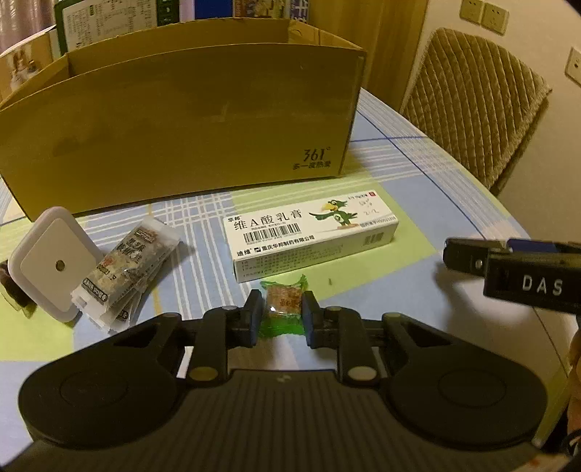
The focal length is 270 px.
grip width for the ointment carton	4.6 cm
the green candy camera depth	14.4 cm
farther from viewpoint the ointment carton vs the checked tablecloth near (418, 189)	The checked tablecloth
3D distance between the cardboard box near (182, 127) and the white square plug near (51, 265)	13.7 cm
